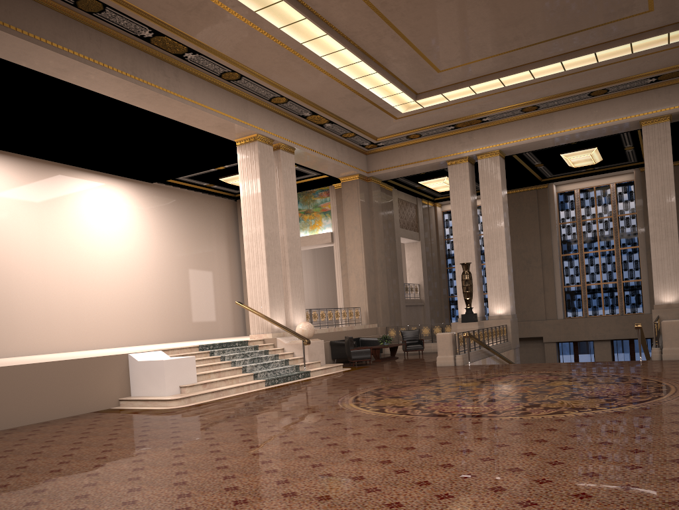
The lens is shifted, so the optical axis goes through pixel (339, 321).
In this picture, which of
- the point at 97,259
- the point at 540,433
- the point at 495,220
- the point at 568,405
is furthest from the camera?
the point at 495,220

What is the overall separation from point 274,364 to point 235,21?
7301mm

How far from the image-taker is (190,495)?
4.63 metres

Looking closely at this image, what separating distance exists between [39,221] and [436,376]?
1160cm

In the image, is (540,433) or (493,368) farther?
(493,368)

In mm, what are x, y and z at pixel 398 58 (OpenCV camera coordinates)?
(1401, -6295, 13948)

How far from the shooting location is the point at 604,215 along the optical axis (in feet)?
78.5

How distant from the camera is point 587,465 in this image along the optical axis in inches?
183

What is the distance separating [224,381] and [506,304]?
10498 mm

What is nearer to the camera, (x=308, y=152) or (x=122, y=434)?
(x=122, y=434)

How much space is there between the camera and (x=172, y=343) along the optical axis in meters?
18.1

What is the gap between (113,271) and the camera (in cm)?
1803

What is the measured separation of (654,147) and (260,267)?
11.6 m

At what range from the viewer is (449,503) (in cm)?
397

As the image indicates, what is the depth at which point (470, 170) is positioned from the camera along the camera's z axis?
19.4 meters

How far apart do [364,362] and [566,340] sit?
1080cm

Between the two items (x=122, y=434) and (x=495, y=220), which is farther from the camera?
(x=495, y=220)

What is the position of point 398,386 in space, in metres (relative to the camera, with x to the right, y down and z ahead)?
(1.10, 1.20, 10.84)

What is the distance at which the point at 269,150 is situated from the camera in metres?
15.9

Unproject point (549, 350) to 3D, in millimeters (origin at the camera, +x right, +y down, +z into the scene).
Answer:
(8739, 1170, 24326)

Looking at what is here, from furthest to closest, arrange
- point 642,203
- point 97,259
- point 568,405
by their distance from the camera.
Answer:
1. point 642,203
2. point 97,259
3. point 568,405

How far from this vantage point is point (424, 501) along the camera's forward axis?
159 inches

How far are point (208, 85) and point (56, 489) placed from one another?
11105mm
